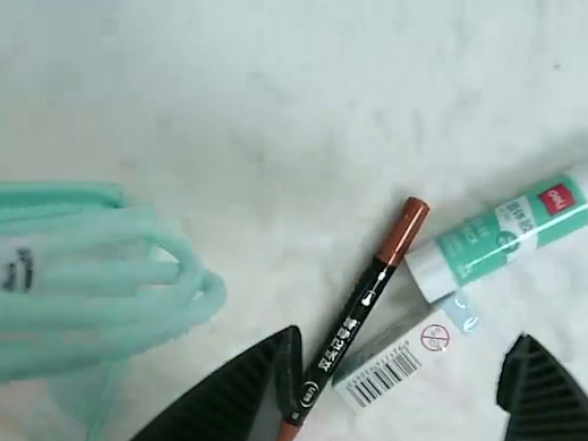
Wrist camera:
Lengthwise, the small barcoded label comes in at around 32 millimeters.
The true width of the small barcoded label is 13 millimeters.
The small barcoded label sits 215 millimeters from the camera.
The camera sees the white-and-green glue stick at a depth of 191 millimeters.
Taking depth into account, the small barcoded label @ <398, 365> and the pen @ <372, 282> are 38 millimeters apart.
